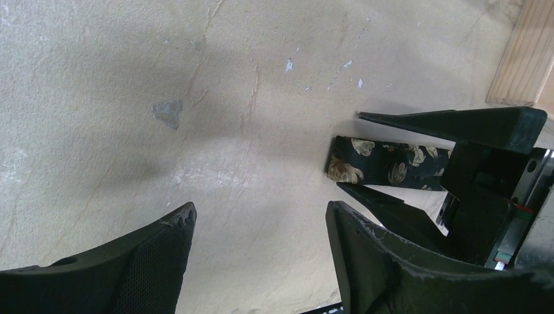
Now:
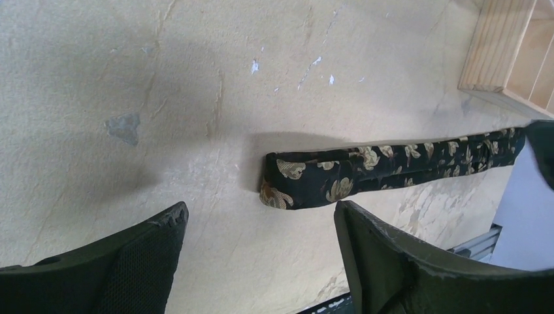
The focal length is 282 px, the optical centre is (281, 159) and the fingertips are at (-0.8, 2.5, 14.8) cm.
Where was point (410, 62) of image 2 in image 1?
[439, 72]
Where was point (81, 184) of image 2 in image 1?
[126, 160]
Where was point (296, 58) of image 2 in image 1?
[328, 60]
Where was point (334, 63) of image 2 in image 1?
[364, 68]
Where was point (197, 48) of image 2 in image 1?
[239, 45]
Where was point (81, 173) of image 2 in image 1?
[127, 151]
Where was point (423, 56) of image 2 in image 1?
[452, 67]
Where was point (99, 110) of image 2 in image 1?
[149, 95]
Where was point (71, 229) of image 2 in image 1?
[114, 201]
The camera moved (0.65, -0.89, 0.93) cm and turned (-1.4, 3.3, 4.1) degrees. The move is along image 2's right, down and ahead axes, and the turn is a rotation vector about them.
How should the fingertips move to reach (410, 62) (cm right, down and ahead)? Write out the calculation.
Same point in image 1: (439, 72)
Lens distortion: small
Corrected for the turn = (439, 72) rotated by (1.4, -3.3, -4.1) degrees = (413, 57)
Parallax in y = 57 - 62 = -5 px, too small to triangulate
Estimated depth ≈ 27.9 cm
Right of the camera ≈ 12.9 cm
Down from the camera ≈ -9.7 cm
From the fingertips = (right, down, depth) - fingertips = (12.9, -9.7, 27.9) - (-0.8, 2.5, 14.8) = (13.7, -12.2, 13.1) cm
Between the fingers? no
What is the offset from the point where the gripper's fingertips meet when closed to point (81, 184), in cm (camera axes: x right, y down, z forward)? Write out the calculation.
Same point in image 1: (126, 160)
Lens distortion: small
Corrected for the turn = (126, 160) rotated by (1.4, -3.3, -4.1) degrees = (104, 165)
Parallax in x = 104 - 81 = 23 px
Pixels from centre = 104 - 281 = -177 px
Depth = (focal length * move right - pixels from centre * move ahead) / parallax = (282 * 0.65 - (-177) * 0.93) / 23 = (183.3 - (-164.61)) / 23 = 347.91 / 23 = 15.1 cm
Right of the camera ≈ -10.9 cm
Down from the camera ≈ 1.3 cm
From the fingertips = (right, down, depth) - fingertips = (-10.9, 1.3, 15.1) - (-0.8, 2.5, 14.8) = (-10.1, -1.2, 0.3) cm
Between the fingers? no
